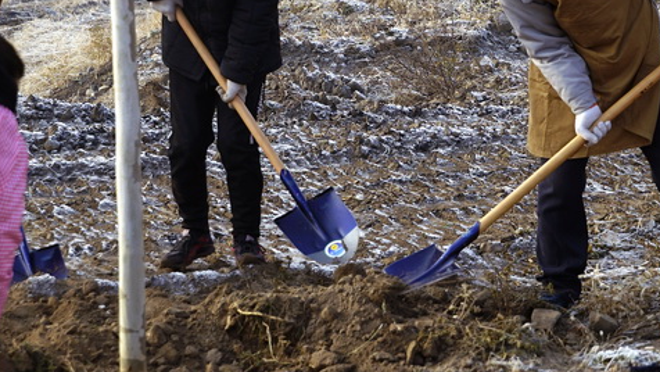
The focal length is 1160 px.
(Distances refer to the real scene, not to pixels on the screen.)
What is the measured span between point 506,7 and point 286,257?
1.63m

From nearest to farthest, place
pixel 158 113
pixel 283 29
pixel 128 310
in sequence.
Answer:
pixel 128 310 → pixel 158 113 → pixel 283 29

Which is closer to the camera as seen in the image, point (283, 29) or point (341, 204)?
point (341, 204)

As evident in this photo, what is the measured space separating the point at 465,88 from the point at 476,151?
44.3 inches

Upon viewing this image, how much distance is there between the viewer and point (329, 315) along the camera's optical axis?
4169 millimetres

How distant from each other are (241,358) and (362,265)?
0.97m

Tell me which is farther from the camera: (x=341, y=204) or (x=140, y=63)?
(x=140, y=63)

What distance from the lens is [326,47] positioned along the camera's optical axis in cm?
810

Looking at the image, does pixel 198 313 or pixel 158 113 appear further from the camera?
pixel 158 113

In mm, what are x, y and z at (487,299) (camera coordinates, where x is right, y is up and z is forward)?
(577, -413, 4303)

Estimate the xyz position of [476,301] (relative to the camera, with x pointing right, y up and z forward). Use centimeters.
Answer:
(54, -42, 430)

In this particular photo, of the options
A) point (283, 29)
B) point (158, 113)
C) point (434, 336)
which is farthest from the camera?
point (283, 29)

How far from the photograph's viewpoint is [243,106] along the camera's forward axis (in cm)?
461

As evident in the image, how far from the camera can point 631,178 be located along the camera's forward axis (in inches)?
247

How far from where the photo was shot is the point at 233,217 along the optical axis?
4.90 meters

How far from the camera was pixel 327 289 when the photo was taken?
4.36 metres

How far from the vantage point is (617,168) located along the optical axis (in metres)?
6.41

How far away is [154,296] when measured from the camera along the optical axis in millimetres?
4486

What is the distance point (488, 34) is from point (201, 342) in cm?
512

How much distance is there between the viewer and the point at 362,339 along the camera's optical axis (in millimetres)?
4041

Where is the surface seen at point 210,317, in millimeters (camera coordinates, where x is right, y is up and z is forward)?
(-434, -472, 4224)

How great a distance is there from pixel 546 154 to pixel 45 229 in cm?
245

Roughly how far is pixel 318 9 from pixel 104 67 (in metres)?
2.16
